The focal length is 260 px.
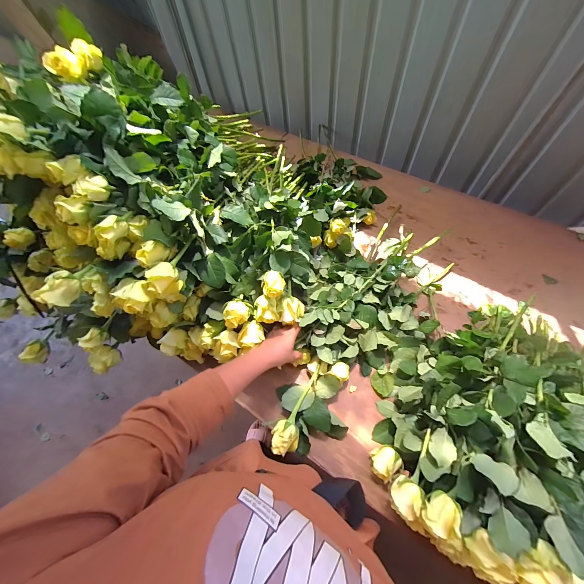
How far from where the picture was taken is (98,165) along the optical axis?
420 mm

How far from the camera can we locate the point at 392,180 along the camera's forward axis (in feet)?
2.928

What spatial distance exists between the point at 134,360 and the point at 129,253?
3.791 feet

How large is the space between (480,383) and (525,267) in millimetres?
425

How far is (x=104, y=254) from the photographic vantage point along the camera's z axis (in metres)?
0.421

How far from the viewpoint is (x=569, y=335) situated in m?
0.589

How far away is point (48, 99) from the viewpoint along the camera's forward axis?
40.0 cm

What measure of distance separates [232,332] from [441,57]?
3.086 feet

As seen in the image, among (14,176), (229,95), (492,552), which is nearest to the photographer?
(492,552)

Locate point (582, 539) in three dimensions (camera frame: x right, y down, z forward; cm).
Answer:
(34.4, 29.3, 30.7)

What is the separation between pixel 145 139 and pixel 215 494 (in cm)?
54.6

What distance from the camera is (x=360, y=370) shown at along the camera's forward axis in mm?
554

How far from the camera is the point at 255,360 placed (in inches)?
16.72

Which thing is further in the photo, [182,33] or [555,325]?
[182,33]

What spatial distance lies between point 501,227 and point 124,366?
5.573 feet

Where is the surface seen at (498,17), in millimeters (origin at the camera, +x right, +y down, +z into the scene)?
(493, -657, 619)

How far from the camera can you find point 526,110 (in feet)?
2.348

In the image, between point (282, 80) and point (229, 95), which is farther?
point (229, 95)

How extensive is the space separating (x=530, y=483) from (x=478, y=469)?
0.096 metres

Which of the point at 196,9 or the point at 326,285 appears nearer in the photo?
the point at 326,285

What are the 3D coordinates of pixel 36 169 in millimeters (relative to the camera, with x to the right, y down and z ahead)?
(-375, -179, 381)

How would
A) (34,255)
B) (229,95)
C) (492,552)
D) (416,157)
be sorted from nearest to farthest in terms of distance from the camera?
1. (492,552)
2. (34,255)
3. (416,157)
4. (229,95)

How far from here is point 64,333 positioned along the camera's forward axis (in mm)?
544
